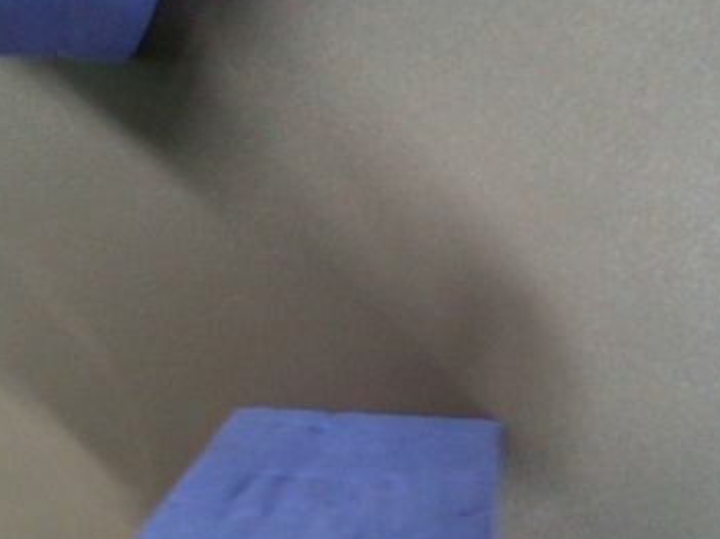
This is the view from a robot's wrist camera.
<question>is the point at (x=620, y=296) further away than 7 centimeters from cam
Write 1 for yes and 0 for no.</question>
<answer>1</answer>
<question>Would you say the point at (x=645, y=97) lies more than 10 centimeters from where the camera is? Write 1 for yes and 0 for no.</question>
<answer>1</answer>
<question>how far the point at (x=52, y=462) from the point at (x=641, y=154)</question>
<answer>15.2 centimeters</answer>
<question>Depth reading at the point at (x=641, y=154)?</question>
<answer>14.7 centimeters</answer>
<question>Find the distance between the point at (x=364, y=333) and the camera.</question>
<answer>16.7 centimeters</answer>
<question>How far is the point at (x=620, y=296) away from the point at (x=645, y=97)?</question>
<answer>3.7 centimeters</answer>
<question>Can you estimate how far the point at (x=651, y=320) is from the point at (x=472, y=56)?</question>
<answer>6.1 centimeters</answer>
<question>What is the distance between the camera and the point at (x=52, y=462)?</question>
<answer>19.4 centimeters</answer>
